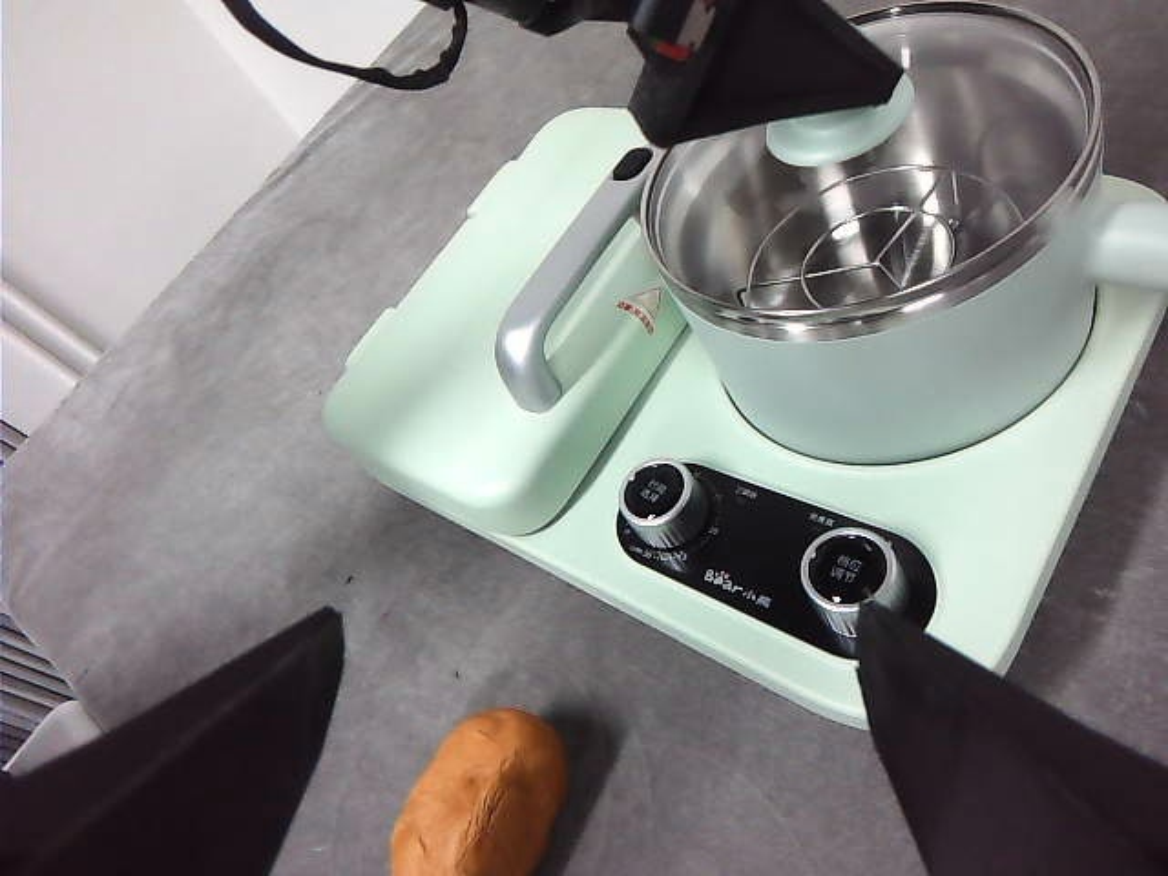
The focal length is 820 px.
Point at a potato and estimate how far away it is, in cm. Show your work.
Location: (479, 794)
Opposite edges: (409, 792), (564, 792)
Size in the image = 564 − 409 = 155 px
Actual size ≈ 6.4 cm
Distance = focal length × actual size / size in the image = 820 × 6.4 / 155 = 33.9 cm
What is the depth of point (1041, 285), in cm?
26.0
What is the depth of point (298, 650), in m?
0.106
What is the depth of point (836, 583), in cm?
28.5
